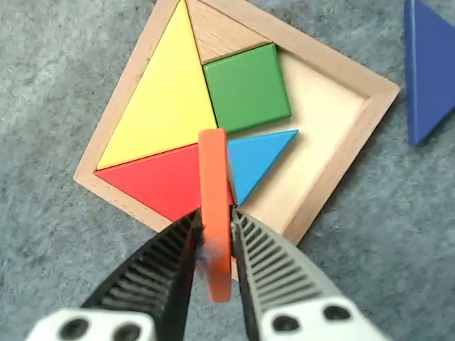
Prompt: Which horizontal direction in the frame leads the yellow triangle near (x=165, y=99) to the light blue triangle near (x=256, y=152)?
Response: Right.

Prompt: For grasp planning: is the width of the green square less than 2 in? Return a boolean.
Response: True

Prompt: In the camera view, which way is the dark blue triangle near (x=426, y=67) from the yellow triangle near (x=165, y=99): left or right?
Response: Right.

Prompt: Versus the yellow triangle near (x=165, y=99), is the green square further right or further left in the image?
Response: Right.

